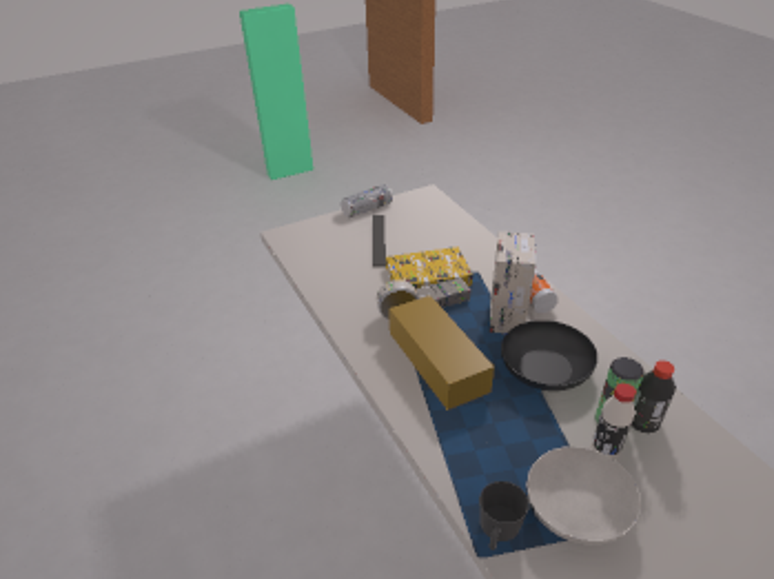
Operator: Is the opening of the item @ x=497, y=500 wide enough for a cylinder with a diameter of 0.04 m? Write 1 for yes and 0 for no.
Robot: 1
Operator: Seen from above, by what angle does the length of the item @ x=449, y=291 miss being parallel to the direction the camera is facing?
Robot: 70°
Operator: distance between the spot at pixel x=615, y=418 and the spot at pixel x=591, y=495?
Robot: 0.13 m
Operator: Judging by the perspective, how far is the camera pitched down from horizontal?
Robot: 37°
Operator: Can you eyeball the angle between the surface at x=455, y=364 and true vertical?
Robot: 90°
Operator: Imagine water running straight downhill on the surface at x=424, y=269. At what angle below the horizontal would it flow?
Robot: 1°
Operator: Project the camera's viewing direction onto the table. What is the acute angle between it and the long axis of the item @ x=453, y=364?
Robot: 25°
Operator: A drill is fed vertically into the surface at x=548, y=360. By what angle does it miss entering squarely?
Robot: 2°
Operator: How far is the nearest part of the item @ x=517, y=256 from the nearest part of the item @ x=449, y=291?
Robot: 0.04 m
